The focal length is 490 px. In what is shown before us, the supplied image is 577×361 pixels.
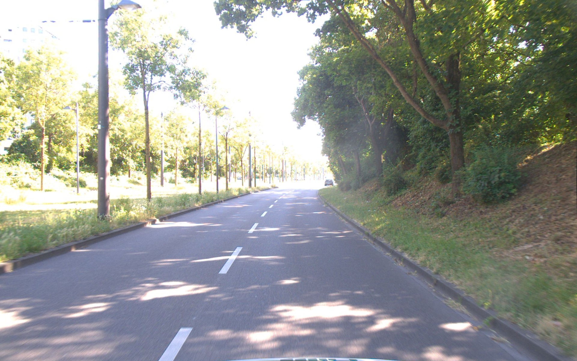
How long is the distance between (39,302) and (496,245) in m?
7.08

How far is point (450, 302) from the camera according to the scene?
20.6ft

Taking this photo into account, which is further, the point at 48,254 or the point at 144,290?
the point at 48,254

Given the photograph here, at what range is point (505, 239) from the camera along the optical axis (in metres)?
8.32

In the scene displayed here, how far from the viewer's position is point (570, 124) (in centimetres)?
1276

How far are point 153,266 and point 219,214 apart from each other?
12437 mm

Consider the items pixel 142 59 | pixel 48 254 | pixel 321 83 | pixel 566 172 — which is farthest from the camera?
pixel 321 83

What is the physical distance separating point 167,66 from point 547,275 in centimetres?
1754

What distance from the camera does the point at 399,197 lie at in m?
19.0

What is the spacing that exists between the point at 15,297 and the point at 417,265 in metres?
6.10

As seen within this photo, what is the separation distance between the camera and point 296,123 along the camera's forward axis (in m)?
38.9

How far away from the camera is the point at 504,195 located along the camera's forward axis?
36.2 feet

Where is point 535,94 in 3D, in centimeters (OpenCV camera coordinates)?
(806, -263, 1612)

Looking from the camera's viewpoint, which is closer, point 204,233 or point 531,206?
point 531,206

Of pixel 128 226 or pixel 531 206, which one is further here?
pixel 128 226

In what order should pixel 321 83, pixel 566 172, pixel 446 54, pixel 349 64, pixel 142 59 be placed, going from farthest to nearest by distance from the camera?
pixel 321 83 → pixel 142 59 → pixel 349 64 → pixel 446 54 → pixel 566 172

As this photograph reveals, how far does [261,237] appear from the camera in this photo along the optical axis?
1286cm

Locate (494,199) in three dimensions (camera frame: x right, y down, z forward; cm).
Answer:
(429, 45, 1032)

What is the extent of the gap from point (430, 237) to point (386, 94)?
905 cm

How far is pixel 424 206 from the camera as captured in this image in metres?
14.5

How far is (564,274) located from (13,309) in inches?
261

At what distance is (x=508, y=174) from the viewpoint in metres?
10.9

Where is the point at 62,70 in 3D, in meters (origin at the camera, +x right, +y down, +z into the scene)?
(-14.57, -6.43, 30.62)
